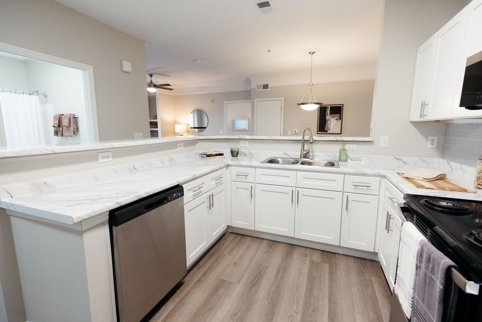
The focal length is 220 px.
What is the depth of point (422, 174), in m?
1.58
